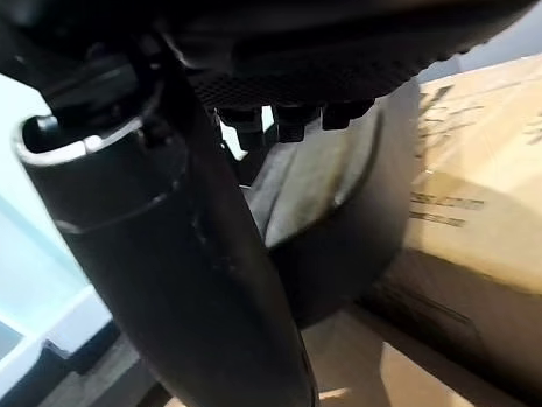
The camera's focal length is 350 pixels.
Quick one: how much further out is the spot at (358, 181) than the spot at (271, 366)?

0.044m more distance.

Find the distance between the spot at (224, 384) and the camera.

Close to 0.073m.

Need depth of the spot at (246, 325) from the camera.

Roughly 0.068m.

